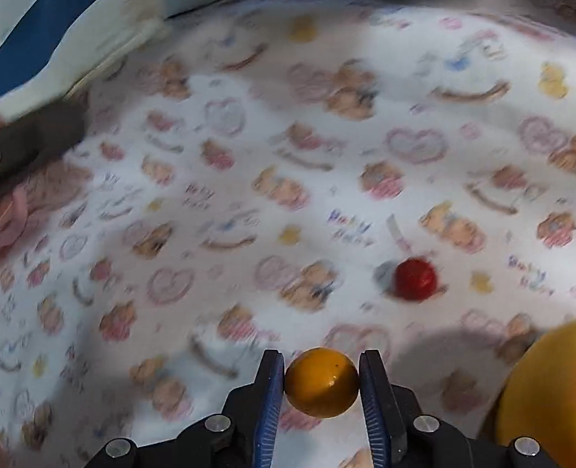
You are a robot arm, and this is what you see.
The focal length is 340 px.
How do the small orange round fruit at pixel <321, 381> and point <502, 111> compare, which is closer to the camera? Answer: The small orange round fruit at pixel <321, 381> is closest.
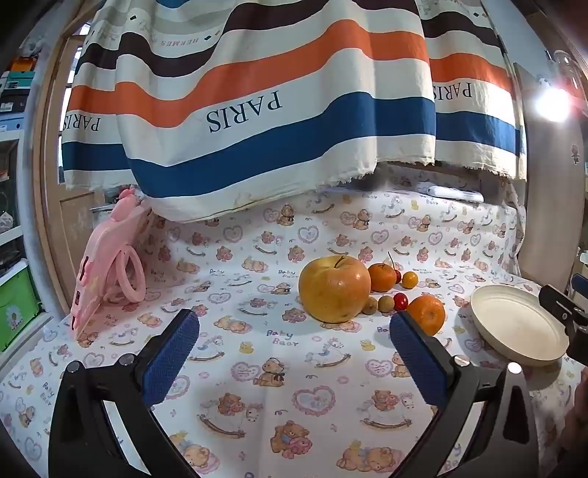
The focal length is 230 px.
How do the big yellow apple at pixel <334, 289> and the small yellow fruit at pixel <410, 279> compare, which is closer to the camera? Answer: The big yellow apple is closest.
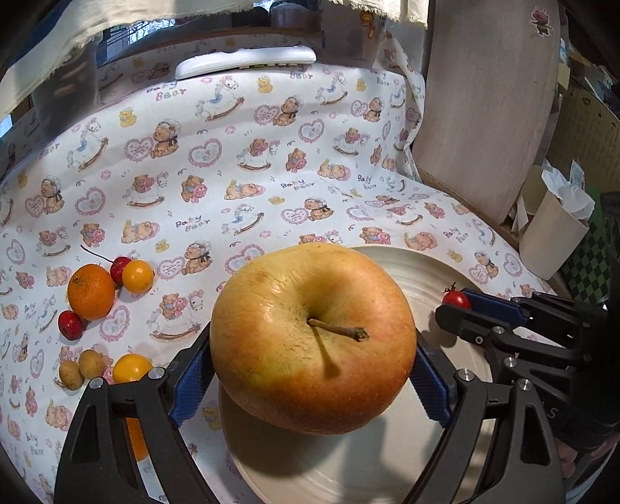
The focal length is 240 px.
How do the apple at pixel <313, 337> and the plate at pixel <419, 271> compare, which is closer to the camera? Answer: The apple is closest.
